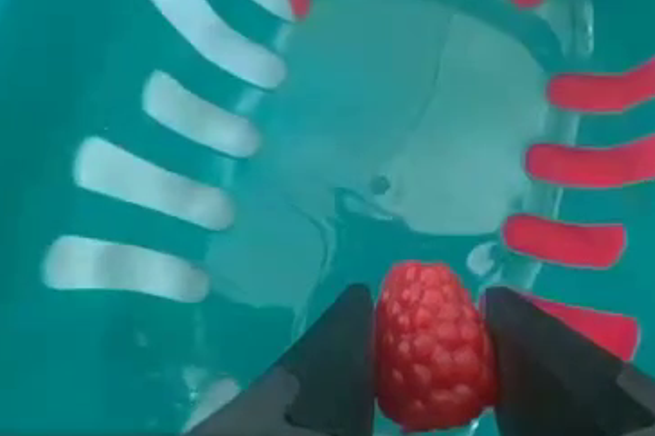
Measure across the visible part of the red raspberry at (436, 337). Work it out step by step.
Actual span: about 3.0 cm
Endpoints: (436, 263), (436, 429)
Span in the image = 429 - 263 = 166 px
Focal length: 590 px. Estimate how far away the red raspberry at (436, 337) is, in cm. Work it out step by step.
Distance from the camera = focal length * actual span / span in the image = 590 * 3.0 / 166 = 10.7 cm
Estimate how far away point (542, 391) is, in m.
0.08
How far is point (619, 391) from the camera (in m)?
0.07
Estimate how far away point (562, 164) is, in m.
0.20
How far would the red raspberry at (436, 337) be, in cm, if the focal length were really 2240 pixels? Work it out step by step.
Distance from the camera = focal length * actual span / span in the image = 2240 * 3.0 / 166 = 40.5 cm
